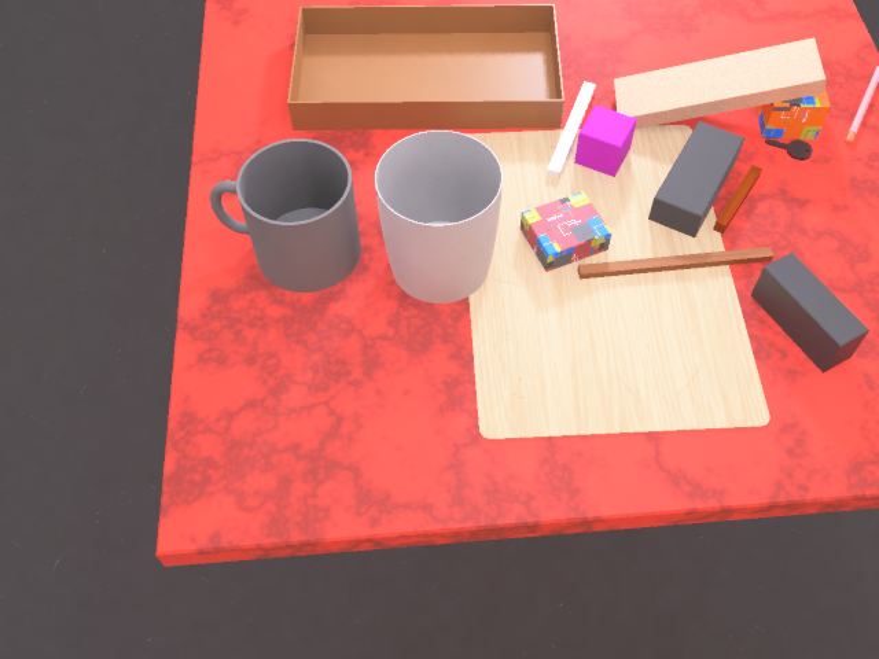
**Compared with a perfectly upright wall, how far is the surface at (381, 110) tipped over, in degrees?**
0 degrees.

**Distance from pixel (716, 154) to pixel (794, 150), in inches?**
3.9 inches.

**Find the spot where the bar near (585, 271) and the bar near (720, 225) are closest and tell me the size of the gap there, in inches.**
1.0 inches.

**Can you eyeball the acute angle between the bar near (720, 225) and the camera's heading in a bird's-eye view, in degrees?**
35 degrees.

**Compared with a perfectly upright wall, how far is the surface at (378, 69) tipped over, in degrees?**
90 degrees.

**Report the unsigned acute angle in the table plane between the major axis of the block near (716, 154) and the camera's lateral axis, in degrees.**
60 degrees.

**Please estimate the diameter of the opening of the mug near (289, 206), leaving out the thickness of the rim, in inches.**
3.5 inches.

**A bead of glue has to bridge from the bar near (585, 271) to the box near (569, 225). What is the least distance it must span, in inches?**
0.3 inches.

